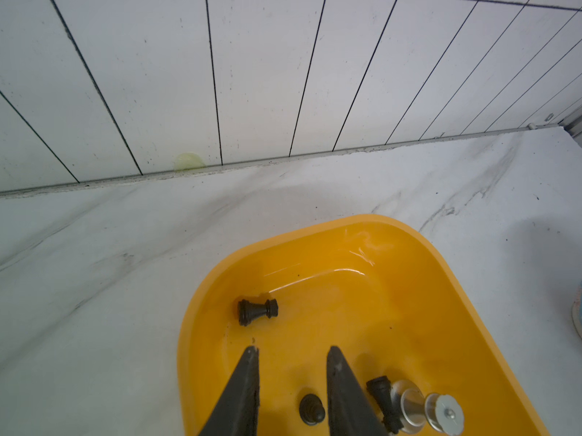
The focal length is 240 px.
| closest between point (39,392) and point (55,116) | Point (39,392) |
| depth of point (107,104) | 17.4 centimetres |
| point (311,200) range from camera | 23.5 centimetres |
